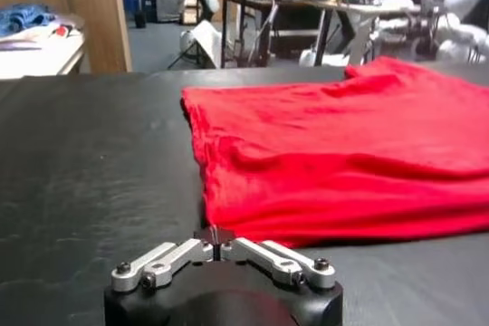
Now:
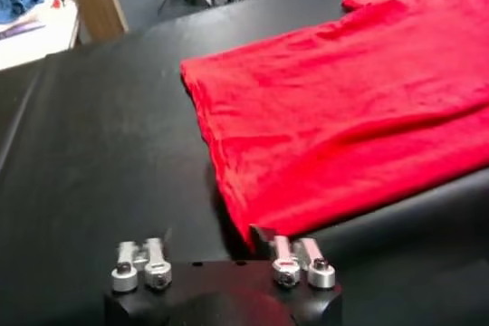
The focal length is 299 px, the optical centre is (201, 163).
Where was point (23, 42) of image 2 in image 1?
[10, 58]
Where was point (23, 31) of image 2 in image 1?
[14, 48]
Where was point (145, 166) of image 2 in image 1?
[90, 259]
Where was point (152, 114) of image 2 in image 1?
[126, 175]
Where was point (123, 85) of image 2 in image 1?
[101, 128]
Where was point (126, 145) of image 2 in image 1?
[73, 215]
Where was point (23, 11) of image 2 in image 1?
[20, 29]
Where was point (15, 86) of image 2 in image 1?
out of view
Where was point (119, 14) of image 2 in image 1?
[126, 56]
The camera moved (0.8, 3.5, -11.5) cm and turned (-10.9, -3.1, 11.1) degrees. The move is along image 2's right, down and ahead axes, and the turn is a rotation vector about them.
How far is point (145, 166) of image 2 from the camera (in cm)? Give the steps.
In image 1: (90, 259)
Lens distortion: small
Without the rotation = (90, 259) rotated by (10.9, 3.1, -11.1) degrees = (126, 215)
Shift in y = 215 − 166 = 49 px
Pixels from centre = 215 − 163 = 52 px
Depth = (focal length × move down − pixels from centre × move ahead) / shift = (299 × 3.5 − 52 × (-11.5)) / 49 = (1046.5 − (-598)) / 49 = 1644.5 / 49 = 33.6 cm
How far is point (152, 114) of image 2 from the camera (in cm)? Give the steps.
In image 1: (126, 175)
Lens distortion: small
Without the rotation = (126, 175) rotated by (10.9, 3.1, -11.1) degrees = (141, 131)
Shift in y = 131 − 114 = 17 px
Pixels from centre = 131 − 163 = -32 px
Depth = (focal length × move down − pixels from centre × move ahead) / shift = (299 × 3.5 − (-32) × (-11.5)) / 17 = (1046.5 − 368) / 17 = 678.5 / 17 = 39.9 cm
